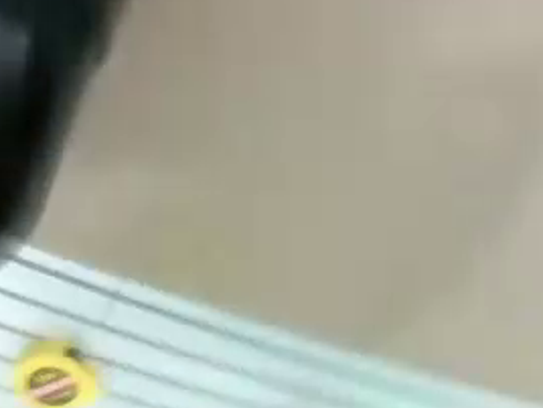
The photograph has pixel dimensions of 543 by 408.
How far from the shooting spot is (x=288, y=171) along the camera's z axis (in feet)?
1.078

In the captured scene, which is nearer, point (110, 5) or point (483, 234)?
point (110, 5)

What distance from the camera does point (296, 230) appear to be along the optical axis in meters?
0.344

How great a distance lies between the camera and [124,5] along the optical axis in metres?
0.284

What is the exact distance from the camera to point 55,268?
1.647 feet

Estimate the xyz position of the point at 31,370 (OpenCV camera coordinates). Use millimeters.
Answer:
(-178, 121, 514)

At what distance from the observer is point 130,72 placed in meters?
0.298

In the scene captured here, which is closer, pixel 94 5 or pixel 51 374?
pixel 94 5

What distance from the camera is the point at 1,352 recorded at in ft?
1.743

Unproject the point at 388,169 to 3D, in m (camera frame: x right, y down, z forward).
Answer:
(0.053, -0.016, 0.333)

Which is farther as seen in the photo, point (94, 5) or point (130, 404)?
point (130, 404)

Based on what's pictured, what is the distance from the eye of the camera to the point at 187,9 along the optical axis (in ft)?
0.946

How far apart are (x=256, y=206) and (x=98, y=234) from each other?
0.074 metres

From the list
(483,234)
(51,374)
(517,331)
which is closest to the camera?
(483,234)

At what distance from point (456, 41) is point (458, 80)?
0.018 metres

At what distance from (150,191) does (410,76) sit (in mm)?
125

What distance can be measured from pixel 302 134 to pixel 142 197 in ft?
0.251

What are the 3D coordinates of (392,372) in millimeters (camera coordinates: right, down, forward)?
(97, 135, 577)

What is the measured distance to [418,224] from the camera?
35.0cm

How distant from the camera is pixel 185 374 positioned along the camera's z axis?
55.9 centimetres

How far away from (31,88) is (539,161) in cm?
24.0

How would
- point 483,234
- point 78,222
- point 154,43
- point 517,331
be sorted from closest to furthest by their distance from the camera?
point 154,43, point 78,222, point 483,234, point 517,331

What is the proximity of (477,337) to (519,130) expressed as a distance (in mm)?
123
